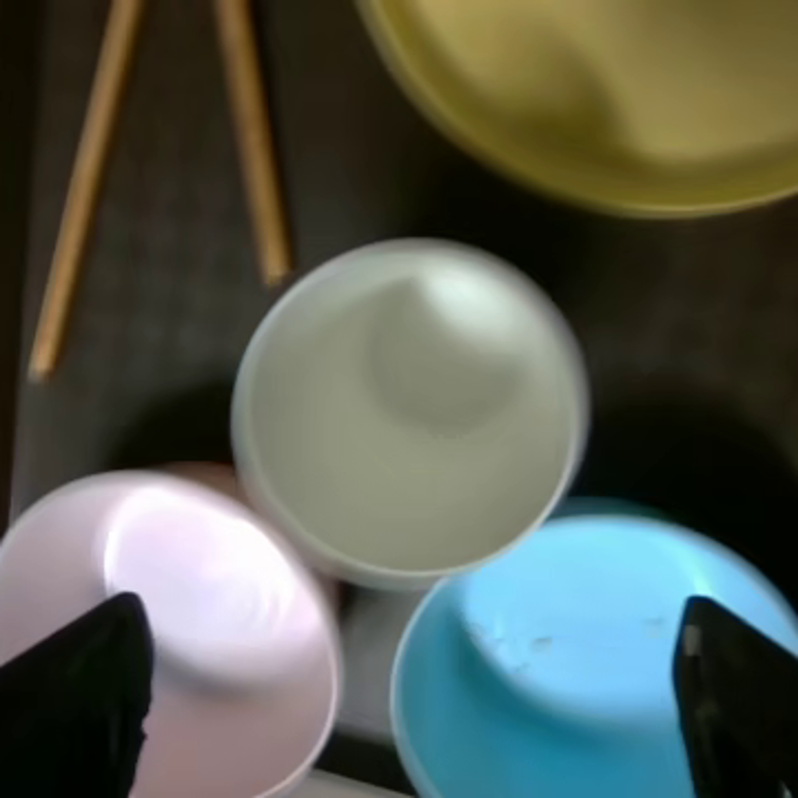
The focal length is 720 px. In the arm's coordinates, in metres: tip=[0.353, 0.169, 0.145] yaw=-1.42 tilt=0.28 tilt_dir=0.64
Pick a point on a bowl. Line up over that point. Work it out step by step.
Bowl: pixel (413, 386)
Spot straight below the gripper: (464, 425)
Offset right in the image ≈ -0.017 m
Offset up in the image ≈ 0.012 m
Image right, in the arm's axes = (cos(yaw), sin(yaw)) = (cos(-1.42), sin(-1.42)) = (0.150, -0.989)
Image up, in the arm's axes = (-sin(yaw), cos(yaw)) = (0.989, 0.150)
Move = offset right × image right + offset up × image up = -0.017 × (0.150, -0.989) + 0.012 × (0.989, 0.150) = (0.009, 0.019) m
Goal = tip + move = (0.353, 0.169) + (0.009, 0.019) = (0.362, 0.188) m
Length of the move = √(0.009² + 0.019²) = 0.021 m
Lined up to begin with (within 0.02 m)? 0.021 ≥ 0.02, so no
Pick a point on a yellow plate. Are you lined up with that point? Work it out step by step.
Yellow plate: pixel (655, 107)
Spot straight below the gripper: (464, 425)
Offset right in the image ≈ 0.054 m
Offset up in the image ≈ 0.098 m
Image right, in the arm's axes = (cos(yaw), sin(yaw)) = (cos(-1.42), sin(-1.42)) = (0.150, -0.989)
Image up, in the arm's axes = (-sin(yaw), cos(yaw)) = (0.989, 0.150)
Move = offset right × image right + offset up × image up = 0.054 × (0.150, -0.989) + 0.098 × (0.989, 0.150) = (0.105, -0.039) m
Goal = tip + move = (0.353, 0.169) + (0.105, -0.039) = (0.458, 0.130) m
Length of the move = √(0.105² + (-0.039)²) = 0.112 m
Lined up (within 0.02 m)? 0.112 ≥ 0.02, so no
